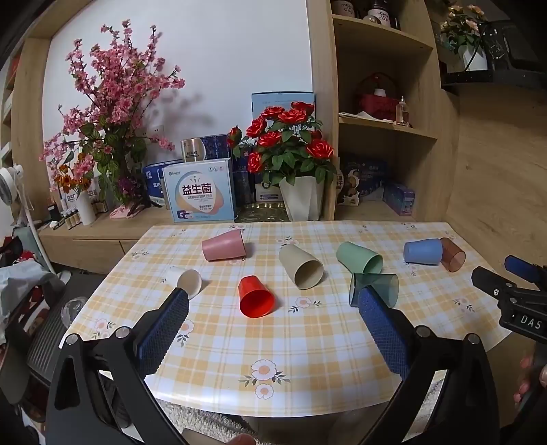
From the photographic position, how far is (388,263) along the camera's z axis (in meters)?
0.497

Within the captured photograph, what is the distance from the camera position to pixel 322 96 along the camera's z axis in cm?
65.3

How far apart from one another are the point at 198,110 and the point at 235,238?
76.0 cm

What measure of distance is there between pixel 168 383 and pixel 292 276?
31.4cm

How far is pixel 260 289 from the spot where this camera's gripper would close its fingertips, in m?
0.242

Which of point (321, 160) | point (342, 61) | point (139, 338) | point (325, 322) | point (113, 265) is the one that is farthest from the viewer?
point (113, 265)

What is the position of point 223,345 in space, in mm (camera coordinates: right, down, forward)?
(-85, 203, 317)

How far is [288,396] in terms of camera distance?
9.12 inches

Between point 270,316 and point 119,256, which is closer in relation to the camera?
point 270,316

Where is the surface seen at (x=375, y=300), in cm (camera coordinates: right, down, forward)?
(5.1, 3.6, 9.1)

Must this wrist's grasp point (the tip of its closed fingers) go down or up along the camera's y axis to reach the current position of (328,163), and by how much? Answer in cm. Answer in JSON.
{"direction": "up", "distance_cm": 23.2}

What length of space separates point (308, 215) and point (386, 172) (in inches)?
20.31

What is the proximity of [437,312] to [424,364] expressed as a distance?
17.01 inches

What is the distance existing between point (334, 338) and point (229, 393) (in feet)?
0.652

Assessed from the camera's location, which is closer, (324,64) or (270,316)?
(270,316)

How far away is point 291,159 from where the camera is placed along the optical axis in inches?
21.70

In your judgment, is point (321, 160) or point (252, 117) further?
point (252, 117)

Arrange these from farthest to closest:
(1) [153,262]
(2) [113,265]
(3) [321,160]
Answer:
1. (2) [113,265]
2. (3) [321,160]
3. (1) [153,262]

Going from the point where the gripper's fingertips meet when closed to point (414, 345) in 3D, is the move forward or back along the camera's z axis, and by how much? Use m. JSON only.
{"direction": "back", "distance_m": 0.071}

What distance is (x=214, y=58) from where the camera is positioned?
2.468 feet

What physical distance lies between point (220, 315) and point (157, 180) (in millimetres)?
862

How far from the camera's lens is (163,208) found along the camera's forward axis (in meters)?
0.983

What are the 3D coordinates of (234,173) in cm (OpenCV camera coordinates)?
(-16.0, -22.8, 85.9)

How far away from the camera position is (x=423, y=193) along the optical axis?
698 millimetres

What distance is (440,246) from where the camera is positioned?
0.428m

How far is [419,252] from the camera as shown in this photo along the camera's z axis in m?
0.456

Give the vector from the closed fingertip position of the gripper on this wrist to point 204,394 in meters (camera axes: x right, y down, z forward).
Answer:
(-0.100, 0.214, 0.099)
